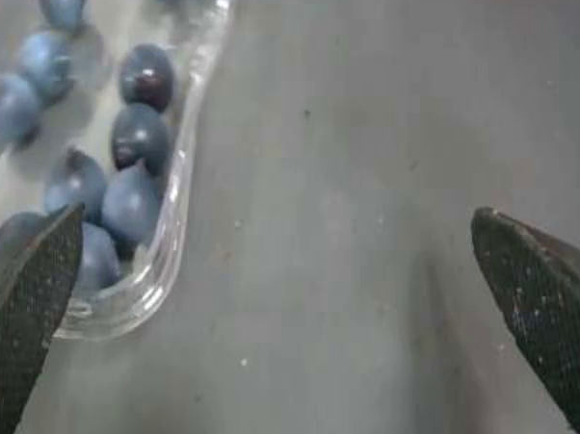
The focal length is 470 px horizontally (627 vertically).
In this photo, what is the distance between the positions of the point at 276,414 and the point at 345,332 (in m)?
0.03

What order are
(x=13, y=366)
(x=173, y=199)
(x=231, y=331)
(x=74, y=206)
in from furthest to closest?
(x=173, y=199)
(x=231, y=331)
(x=74, y=206)
(x=13, y=366)

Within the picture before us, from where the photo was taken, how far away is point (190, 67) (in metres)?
0.18

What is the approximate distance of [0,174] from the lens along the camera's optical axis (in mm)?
155

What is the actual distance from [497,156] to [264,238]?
8.2 cm

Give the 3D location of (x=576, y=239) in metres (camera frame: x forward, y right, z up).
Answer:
(0.151, 0.086, -0.005)

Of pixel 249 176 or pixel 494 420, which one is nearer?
pixel 494 420

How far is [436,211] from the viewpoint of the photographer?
15.4 centimetres

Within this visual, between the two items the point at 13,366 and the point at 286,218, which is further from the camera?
the point at 286,218

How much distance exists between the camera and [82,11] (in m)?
0.19

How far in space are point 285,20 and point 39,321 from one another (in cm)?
14.2

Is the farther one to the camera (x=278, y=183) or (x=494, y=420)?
(x=278, y=183)

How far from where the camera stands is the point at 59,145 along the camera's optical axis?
16.2 cm

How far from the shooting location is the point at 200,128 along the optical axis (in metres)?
0.17

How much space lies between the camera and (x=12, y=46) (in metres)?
0.19

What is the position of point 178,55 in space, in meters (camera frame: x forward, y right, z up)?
(0.185, -0.046, 0.049)

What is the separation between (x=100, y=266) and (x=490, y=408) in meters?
0.11

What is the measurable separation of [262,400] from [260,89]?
9.1 centimetres

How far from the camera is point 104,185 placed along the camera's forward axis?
14.2 centimetres

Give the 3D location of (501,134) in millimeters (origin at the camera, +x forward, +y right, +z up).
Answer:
(170, 73, 22)

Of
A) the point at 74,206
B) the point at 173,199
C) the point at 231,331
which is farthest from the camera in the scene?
the point at 173,199

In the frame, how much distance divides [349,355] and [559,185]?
0.277 ft

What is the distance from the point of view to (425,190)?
0.16 m
